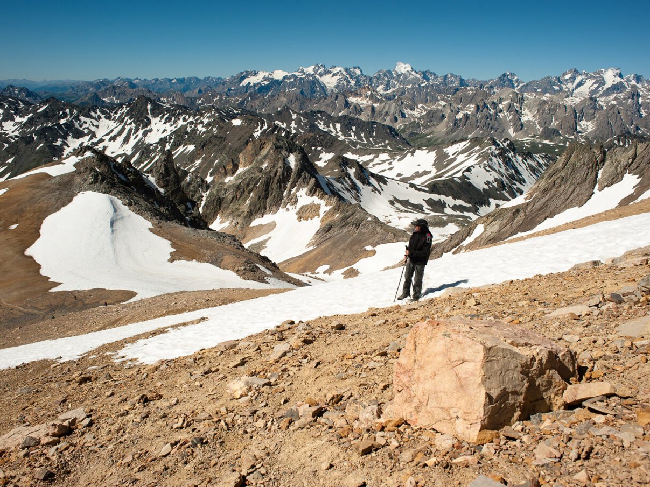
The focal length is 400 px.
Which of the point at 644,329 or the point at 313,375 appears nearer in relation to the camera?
the point at 644,329

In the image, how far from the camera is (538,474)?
4.44m

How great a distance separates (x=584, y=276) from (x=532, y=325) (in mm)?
4248

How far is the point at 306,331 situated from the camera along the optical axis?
11472mm

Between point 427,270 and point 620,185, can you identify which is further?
point 620,185

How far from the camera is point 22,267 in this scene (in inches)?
1535

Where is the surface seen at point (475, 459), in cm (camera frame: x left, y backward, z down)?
(-182, -482, 261)

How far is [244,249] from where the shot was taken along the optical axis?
54.9m

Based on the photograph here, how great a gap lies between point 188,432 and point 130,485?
1222 mm

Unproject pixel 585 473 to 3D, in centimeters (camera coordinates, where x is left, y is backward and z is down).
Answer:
(-272, -418, 241)

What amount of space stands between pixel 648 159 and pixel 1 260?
277ft

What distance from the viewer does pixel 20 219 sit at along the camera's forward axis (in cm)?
4994

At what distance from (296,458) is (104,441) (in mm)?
3875

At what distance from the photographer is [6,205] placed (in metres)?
53.2

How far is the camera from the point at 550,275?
41.6ft

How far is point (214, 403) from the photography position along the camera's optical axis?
7951mm

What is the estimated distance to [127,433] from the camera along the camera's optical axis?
732cm

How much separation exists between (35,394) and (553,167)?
80.0 metres

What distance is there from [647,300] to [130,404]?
36.0 ft

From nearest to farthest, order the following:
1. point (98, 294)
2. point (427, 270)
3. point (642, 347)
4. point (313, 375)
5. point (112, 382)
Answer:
point (642, 347)
point (313, 375)
point (112, 382)
point (427, 270)
point (98, 294)

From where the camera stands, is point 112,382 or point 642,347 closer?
point 642,347

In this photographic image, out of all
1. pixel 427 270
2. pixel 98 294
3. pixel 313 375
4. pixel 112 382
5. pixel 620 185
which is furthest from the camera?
pixel 620 185

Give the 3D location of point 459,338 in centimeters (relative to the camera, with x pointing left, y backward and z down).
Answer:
(-190, -563, 135)
